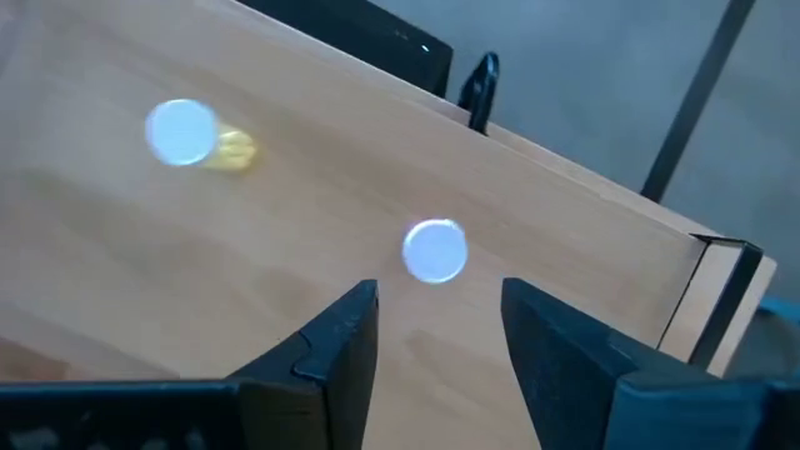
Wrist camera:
the white cap near x=434, y=244 depth (from camera): 7 in
